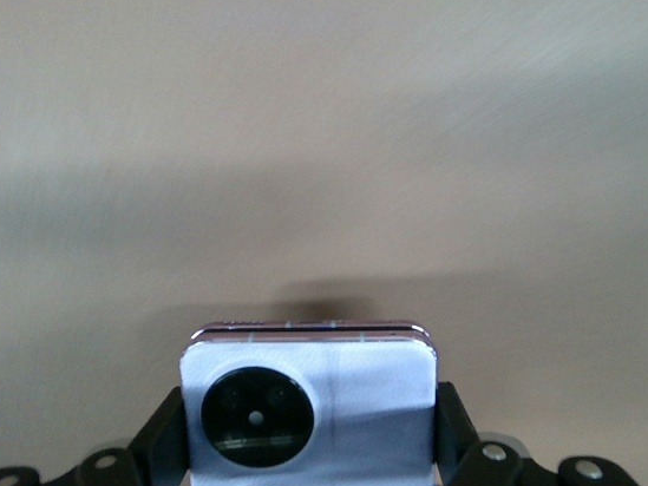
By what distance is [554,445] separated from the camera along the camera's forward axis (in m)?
0.192

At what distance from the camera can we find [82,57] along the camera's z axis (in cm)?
15.9

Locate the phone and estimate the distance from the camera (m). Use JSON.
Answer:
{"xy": [309, 419], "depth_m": 0.128}

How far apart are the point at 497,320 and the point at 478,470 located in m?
0.087

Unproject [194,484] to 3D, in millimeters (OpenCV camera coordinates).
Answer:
(-38, 70, 135)

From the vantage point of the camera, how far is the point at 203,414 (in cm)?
12.9

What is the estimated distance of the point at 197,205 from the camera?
0.170m

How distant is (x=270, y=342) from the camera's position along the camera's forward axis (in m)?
0.127

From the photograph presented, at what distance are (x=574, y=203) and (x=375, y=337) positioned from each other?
0.328 feet

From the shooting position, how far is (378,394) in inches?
5.03

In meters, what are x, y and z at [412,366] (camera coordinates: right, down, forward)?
(0.025, 0.034, 0.126)

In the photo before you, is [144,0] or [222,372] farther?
[144,0]

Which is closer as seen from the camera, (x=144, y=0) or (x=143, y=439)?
(x=143, y=439)

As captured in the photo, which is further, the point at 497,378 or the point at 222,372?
the point at 497,378

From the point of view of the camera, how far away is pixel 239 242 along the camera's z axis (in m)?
0.173

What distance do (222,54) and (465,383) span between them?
0.514 ft

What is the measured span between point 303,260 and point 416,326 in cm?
5.5

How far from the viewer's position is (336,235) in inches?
6.76
